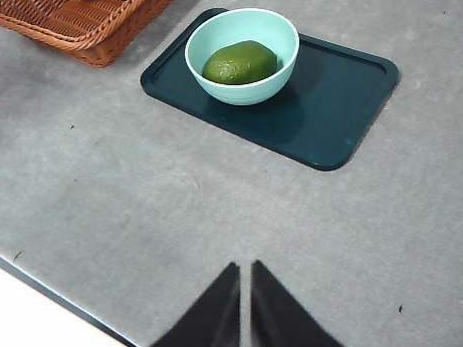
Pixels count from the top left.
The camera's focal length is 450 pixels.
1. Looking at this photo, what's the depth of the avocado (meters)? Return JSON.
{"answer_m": 0.468}
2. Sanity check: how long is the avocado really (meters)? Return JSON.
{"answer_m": 0.079}
